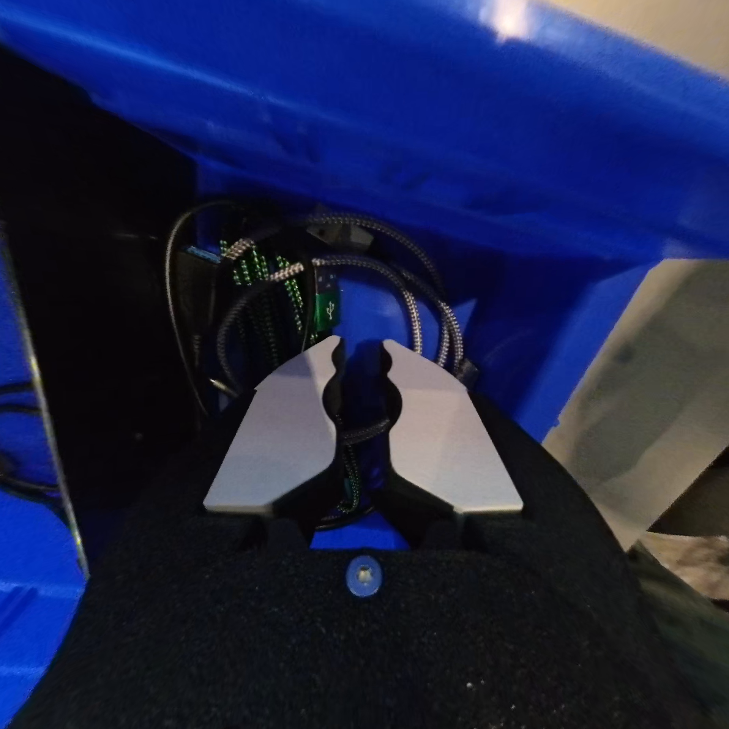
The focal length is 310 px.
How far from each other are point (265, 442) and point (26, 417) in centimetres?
16.7

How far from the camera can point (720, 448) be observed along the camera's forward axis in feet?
0.607

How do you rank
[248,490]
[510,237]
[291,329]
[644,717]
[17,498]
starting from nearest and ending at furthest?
[644,717]
[248,490]
[510,237]
[291,329]
[17,498]

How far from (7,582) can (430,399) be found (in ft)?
0.675

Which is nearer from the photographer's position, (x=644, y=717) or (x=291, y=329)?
(x=644, y=717)

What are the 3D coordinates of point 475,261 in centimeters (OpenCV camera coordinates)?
(4.9, -4.5, 13.5)

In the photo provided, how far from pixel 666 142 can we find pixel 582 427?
176 mm

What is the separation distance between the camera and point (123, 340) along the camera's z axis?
0.301 ft

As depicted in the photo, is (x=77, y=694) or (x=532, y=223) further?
(x=532, y=223)

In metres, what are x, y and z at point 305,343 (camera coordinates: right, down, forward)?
(-0.025, -0.009, 0.129)

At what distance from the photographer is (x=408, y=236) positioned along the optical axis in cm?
11.7

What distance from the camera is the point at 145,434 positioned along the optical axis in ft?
0.362

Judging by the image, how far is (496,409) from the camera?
0.287ft

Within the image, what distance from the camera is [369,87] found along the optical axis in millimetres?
42

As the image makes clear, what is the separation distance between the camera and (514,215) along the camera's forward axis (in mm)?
77

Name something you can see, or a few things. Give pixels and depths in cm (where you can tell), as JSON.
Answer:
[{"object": "green USB plug", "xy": [326, 307], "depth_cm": 12.9}, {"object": "blue bin", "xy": [394, 118], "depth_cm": 4.8}, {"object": "grey braided cable", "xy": [361, 432]}]

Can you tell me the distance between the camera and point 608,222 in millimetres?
67

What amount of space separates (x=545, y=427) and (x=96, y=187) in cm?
15.3
